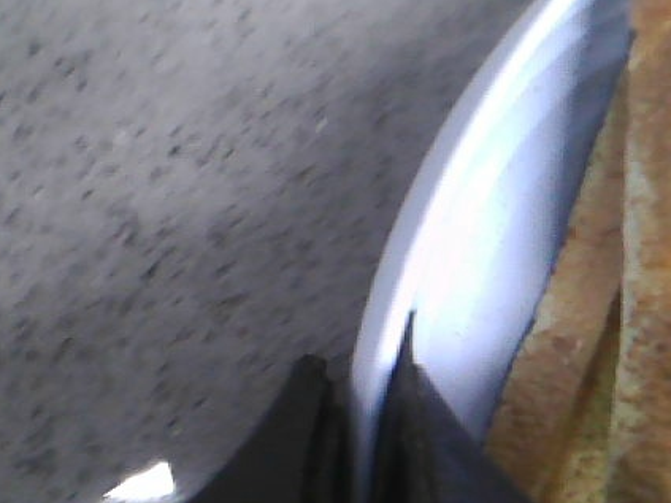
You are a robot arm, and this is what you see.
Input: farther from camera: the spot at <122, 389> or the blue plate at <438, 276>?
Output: It would be the spot at <122, 389>.
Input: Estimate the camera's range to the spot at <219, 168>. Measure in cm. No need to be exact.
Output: The depth is 19 centimetres.
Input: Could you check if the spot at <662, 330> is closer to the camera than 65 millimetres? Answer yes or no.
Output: no
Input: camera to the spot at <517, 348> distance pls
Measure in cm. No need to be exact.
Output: Maybe 15 centimetres.
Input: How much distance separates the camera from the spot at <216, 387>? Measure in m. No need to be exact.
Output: I'd estimate 0.19 metres.
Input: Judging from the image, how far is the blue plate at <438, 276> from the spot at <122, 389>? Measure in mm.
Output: Around 79 millimetres, point to point.
